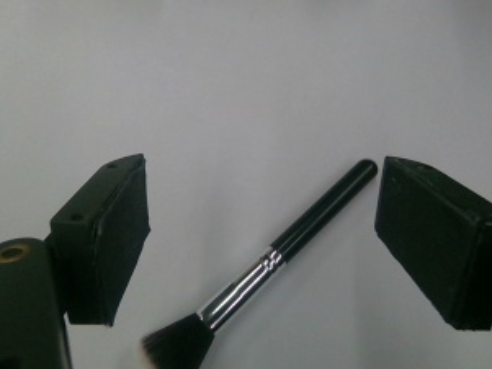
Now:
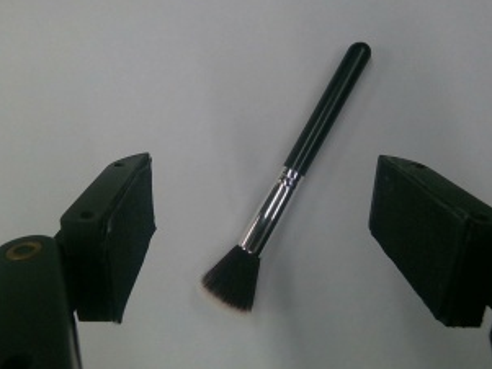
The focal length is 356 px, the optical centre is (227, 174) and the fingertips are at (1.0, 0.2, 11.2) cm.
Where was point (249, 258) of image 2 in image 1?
[203, 332]
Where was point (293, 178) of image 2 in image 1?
[275, 261]
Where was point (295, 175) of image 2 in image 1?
[277, 258]
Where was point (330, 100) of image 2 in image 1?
[333, 199]
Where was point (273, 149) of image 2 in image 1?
[261, 227]
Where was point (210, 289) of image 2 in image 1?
[148, 352]
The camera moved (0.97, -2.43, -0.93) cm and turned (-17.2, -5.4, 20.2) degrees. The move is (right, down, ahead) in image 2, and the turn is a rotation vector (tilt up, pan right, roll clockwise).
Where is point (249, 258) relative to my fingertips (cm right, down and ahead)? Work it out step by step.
In image 1: (203, 332)
Lens distortion: small
Without the rotation = (203, 332) rotated by (17.2, 5.4, -20.2) degrees = (271, 211)
Disparity in y = 211 - 258 = -47 px
Pixels from centre = 211 - 174 = 37 px
Depth = (focal length * move down - pixels from centre * move ahead) / disparity = (356 * (-2.43) - 37 * (-0.93)) / (-47) = (-865.08 - (-34.41)) / (-47) = -830.67 / (-47) = 17.7 cm
Right of the camera = (x - centre x) * depth / focal length = (249 - 227) * 17.7 / 356 = 1.1 cm
Down from the camera = (y - centre y) * depth / focal length = (258 - 174) * 17.7 / 356 = 4.2 cm
Offset = (right, down, depth) - fingertips = (1.1, 4.2, 17.7) - (1.0, 0.2, 11.2) = (0.1, 4.0, 6.5) cm
Between the fingers? no
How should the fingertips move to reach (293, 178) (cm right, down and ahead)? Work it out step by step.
In image 1: (275, 261)
Lens distortion: small
Without the rotation = (275, 261) rotated by (17.2, 5.4, -20.2) degrees = (317, 127)
Disparity in y = 127 - 178 = -51 px
Pixels from centre = 127 - 174 = -47 px
Depth = (focal length * move down - pixels from centre * move ahead) / disparity = (356 * (-2.43) - (-47) * (-0.93)) / (-51) = (-865.08 - 43.71) / (-51) = -908.79 / (-51) = 17.8 cm
Right of the camera = (x - centre x) * depth / focal length = (293 - 227) * 17.8 / 356 = 3.3 cm
Down from the camera = (y - centre y) * depth / focal length = (178 - 174) * 17.8 / 356 = 0.2 cm
Offset = (right, down, depth) - fingertips = (3.3, 0.2, 17.8) - (1.0, 0.2, 11.2) = (2.3, 0.0, 6.6) cm
Between the fingers? no
